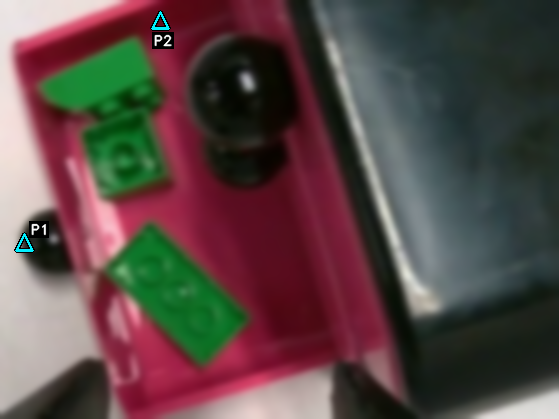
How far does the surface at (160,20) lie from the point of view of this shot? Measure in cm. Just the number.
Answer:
32.3
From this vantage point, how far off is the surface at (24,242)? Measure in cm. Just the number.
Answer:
30.7
